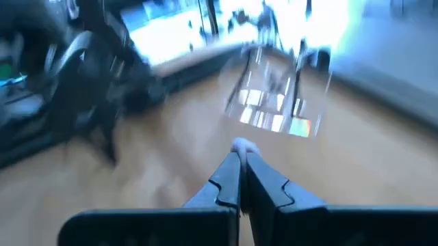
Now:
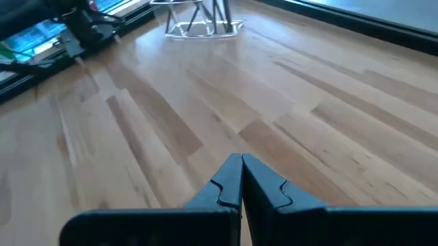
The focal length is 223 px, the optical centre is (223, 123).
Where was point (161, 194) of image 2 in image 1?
out of view
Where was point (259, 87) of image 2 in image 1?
hidden
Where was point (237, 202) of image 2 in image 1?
on the gripper
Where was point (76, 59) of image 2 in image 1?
[119, 116]
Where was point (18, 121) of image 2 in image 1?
[38, 196]
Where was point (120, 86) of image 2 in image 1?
[171, 173]
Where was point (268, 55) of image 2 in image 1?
[367, 171]
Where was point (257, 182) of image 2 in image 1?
on the gripper
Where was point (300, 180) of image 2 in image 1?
out of view
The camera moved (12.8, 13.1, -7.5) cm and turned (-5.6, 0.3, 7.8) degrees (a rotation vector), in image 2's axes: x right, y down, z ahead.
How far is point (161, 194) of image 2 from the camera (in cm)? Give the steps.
Same point in image 1: out of view, so can't triangulate
Depth by eye ≈ 27.7 cm
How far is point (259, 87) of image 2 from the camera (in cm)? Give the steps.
Same point in image 1: hidden, so can't triangulate
Depth by eye ≈ 35.1 cm
